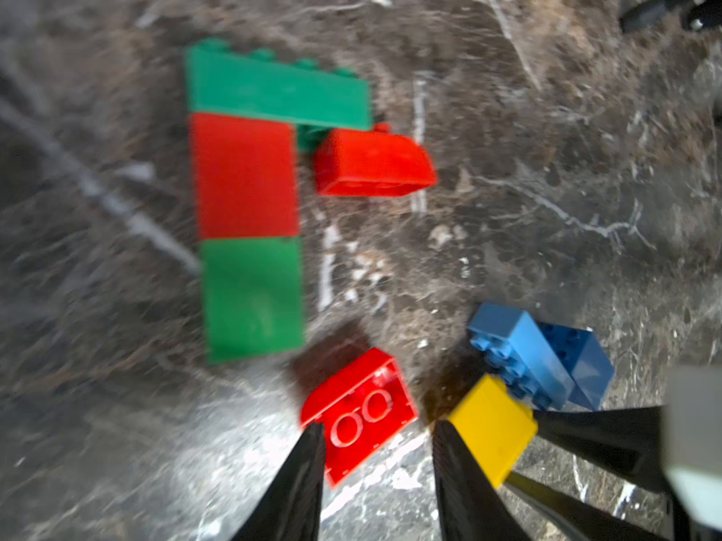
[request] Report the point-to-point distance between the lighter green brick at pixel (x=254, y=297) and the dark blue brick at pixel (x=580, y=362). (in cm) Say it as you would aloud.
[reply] nineteen centimetres
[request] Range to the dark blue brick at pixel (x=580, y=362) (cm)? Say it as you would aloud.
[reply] eighteen centimetres
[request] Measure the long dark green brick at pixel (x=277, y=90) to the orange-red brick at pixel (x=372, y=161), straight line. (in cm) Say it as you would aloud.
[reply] four centimetres
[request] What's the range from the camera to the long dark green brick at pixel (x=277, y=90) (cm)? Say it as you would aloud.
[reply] eleven centimetres
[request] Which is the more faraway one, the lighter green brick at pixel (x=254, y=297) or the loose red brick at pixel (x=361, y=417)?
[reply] the loose red brick
